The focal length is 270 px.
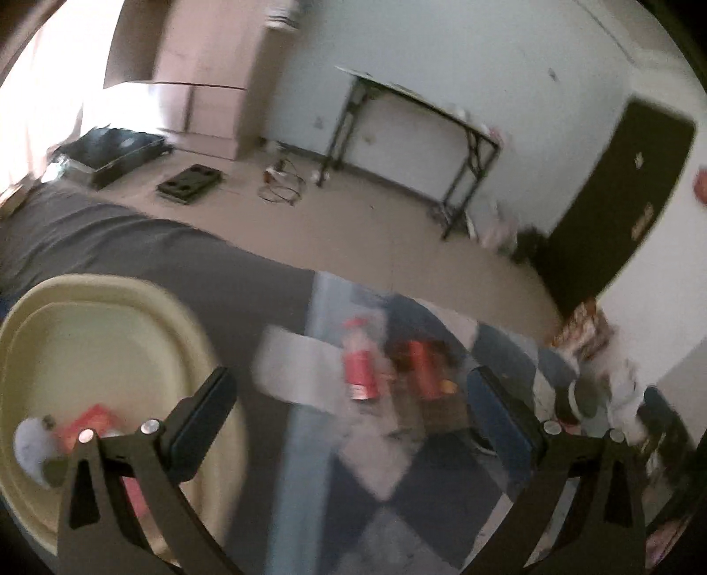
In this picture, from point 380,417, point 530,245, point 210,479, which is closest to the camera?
point 210,479

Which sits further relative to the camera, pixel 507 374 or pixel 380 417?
pixel 507 374

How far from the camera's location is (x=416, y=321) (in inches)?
12.37

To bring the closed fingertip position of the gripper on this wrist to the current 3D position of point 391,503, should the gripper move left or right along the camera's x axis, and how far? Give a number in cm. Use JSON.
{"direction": "right", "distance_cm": 3.5}

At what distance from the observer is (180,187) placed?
3.280ft

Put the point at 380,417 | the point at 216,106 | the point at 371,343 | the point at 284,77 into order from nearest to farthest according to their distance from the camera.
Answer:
the point at 380,417, the point at 371,343, the point at 216,106, the point at 284,77

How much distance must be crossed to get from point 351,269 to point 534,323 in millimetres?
1170

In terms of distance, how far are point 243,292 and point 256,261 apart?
0.159 feet

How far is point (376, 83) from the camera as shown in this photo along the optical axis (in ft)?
3.462

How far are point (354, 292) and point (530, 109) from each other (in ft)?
6.285

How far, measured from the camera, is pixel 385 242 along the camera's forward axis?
4.378 feet

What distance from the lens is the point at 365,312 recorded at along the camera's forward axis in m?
0.296

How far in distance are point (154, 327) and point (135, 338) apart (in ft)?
0.072

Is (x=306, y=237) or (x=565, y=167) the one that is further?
(x=565, y=167)

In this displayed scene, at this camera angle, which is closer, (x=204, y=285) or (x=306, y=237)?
(x=204, y=285)

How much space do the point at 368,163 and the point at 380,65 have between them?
2.346 ft

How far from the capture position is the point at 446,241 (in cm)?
159.1

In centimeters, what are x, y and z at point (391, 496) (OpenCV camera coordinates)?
(3.5, 17.3, 18.1)

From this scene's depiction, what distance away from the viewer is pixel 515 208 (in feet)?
5.639

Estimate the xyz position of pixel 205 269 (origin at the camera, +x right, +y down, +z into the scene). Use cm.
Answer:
(-15.6, -2.4, 26.4)

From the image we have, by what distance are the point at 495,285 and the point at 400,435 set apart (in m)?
1.509

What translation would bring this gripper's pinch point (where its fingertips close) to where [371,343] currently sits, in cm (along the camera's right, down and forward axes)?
(2.2, 1.7, 14.1)

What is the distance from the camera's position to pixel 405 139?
1588mm

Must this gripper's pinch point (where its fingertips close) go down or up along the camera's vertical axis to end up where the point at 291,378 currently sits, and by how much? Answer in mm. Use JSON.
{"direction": "down", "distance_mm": 41}

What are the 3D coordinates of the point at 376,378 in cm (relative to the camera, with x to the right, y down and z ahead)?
(2.5, 8.1, 24.6)

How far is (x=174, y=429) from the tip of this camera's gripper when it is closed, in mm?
87

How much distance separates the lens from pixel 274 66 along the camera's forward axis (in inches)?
46.54
